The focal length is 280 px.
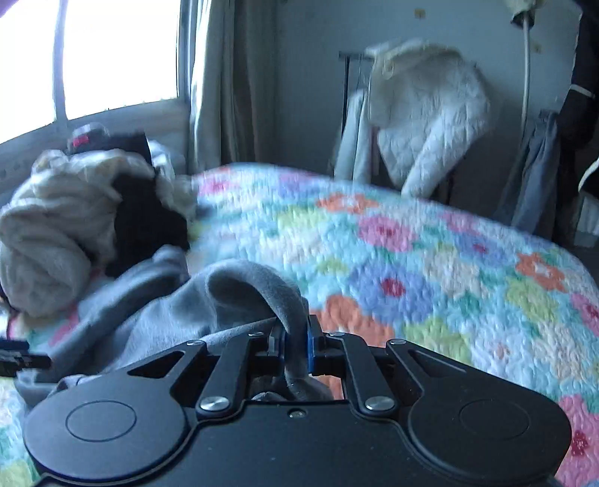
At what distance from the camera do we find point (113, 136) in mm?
521

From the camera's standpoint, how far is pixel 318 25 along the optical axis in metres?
1.134

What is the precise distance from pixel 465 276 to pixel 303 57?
1.433m

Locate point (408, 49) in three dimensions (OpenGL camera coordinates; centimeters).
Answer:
(38.7, 72.8, -69.8)

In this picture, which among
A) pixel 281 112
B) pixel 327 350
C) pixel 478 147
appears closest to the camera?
pixel 327 350

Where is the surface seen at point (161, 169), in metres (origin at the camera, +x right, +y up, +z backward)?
(-0.341, 0.230, -0.619)

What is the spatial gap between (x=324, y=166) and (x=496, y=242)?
3.420ft

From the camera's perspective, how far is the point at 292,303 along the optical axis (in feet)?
0.405

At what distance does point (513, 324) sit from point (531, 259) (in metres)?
0.317

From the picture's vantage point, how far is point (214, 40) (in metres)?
0.928

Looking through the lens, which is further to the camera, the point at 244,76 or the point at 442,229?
the point at 244,76

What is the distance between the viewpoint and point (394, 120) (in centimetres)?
95.8

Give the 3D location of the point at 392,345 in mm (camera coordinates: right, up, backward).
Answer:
(32, -28, -86)

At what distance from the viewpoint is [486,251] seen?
1.930 ft

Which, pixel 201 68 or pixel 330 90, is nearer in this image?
pixel 201 68

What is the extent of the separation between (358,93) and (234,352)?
1153 mm

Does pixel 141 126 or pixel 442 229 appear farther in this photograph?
pixel 141 126

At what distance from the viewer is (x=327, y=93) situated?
4.206ft

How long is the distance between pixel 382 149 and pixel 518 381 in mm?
963

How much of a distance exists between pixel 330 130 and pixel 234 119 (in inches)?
19.76

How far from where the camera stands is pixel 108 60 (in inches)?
31.13

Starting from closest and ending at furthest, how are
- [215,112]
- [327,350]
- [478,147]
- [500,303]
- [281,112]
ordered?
[327,350] → [500,303] → [478,147] → [215,112] → [281,112]

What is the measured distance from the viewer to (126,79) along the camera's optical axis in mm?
927
